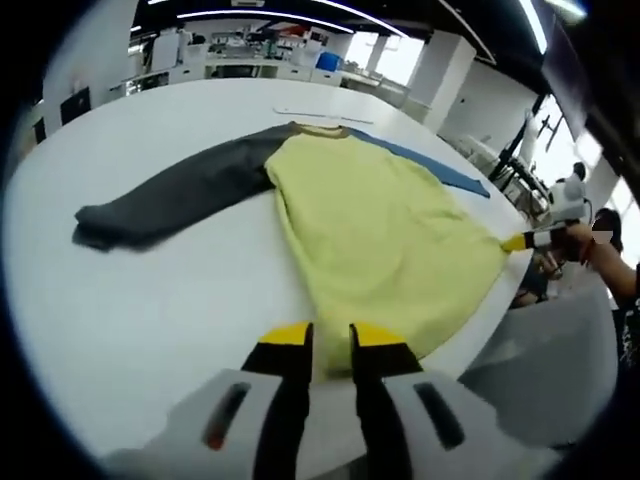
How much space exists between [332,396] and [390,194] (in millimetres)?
270

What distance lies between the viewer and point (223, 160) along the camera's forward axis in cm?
25.1

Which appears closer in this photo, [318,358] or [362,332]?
[362,332]

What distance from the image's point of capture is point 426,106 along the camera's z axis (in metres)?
3.10

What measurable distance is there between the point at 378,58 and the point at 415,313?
6.94 m

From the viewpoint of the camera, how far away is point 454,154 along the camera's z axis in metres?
0.67

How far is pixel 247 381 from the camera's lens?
0.192 feet

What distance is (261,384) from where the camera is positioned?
5.8cm

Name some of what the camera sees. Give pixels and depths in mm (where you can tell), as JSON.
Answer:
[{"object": "thin pale strip", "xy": [310, 112], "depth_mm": 491}, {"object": "garment", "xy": [385, 240], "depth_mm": 234}, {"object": "white worktop", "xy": [150, 300]}]

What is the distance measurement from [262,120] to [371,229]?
0.34m

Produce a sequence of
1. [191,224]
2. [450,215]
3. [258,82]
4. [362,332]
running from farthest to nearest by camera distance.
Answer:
1. [258,82]
2. [450,215]
3. [191,224]
4. [362,332]

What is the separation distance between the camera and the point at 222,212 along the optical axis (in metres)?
0.20

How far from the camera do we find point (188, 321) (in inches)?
4.82

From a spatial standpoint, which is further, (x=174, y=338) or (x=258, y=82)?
(x=258, y=82)

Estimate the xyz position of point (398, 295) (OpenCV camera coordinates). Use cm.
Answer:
(6.6, 5.7, 18.9)

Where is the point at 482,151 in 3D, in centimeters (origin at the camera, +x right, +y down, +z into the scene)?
(164.9, -90.5, 169.9)

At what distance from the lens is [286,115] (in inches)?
17.33

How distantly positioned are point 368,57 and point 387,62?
0.79 metres
